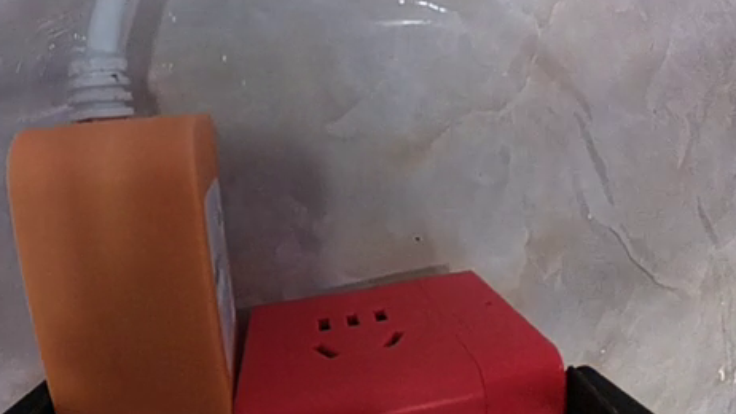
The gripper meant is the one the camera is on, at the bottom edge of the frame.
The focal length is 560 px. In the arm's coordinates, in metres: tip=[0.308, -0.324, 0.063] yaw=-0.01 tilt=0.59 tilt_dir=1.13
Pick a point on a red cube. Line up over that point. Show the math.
Red cube: pixel (402, 397)
Going straight down, the gripper lands at: (317, 409)
Error right in the picture ≈ 0.012 m
Error up in the picture ≈ 0.006 m
Picture right, in the arm's axes = (cos(yaw), sin(yaw)) = (cos(-0.01), sin(-0.01)) = (1.000, -0.010)
Picture up, in the arm's axes = (-sin(yaw), cos(yaw)) = (0.010, 1.000)
Move = error right × picture right + error up × picture up = 0.012 × (1.000, -0.010) + 0.006 × (0.010, 1.000) = (0.012, 0.006) m
Goal = tip + move = (0.308, -0.324) + (0.012, 0.006) = (0.320, -0.318) m
Distance to move = √(0.012² + 0.006²) = 0.013 m
Already lined up (within 0.02 m)? 0.013 < 0.02, so yes
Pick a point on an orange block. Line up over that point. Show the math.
Orange block: pixel (115, 198)
Going straight down, the gripper lands at: (317, 409)
Error right in the picture ≈ -0.032 m
Error up in the picture ≈ 0.041 m
Picture right, in the arm's axes = (cos(yaw), sin(yaw)) = (cos(-0.01), sin(-0.01)) = (1.000, -0.010)
Picture up, in the arm's axes = (-sin(yaw), cos(yaw)) = (0.010, 1.000)
Move = error right × picture right + error up × picture up = -0.032 × (1.000, -0.010) + 0.041 × (0.010, 1.000) = (-0.032, 0.041) m
Goal = tip + move = (0.308, -0.324) + (-0.032, 0.041) = (0.276, -0.283) m
Distance to move = √((-0.032)² + 0.041²) = 0.052 m
Already lined up (within 0.02 m)? 0.052 ≥ 0.02, so no
